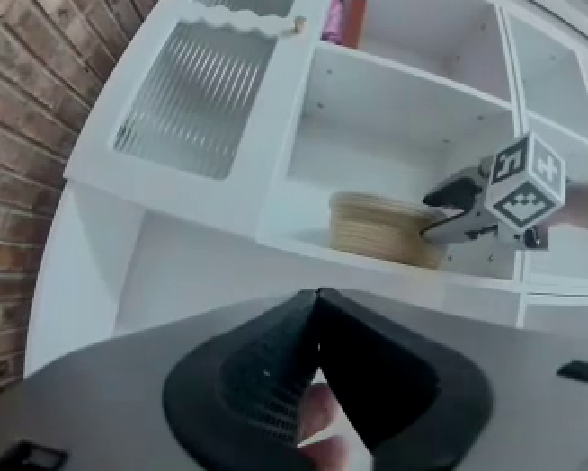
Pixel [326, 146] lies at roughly 60.5 centimeters from the camera.
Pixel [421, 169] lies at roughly 61.0 centimeters from the camera.
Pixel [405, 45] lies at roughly 60.5 centimeters from the camera.
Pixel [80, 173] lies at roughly 32.7 centimeters from the camera.
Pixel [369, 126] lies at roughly 58.4 centimeters from the camera.
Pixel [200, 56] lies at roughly 34.6 centimeters from the camera.
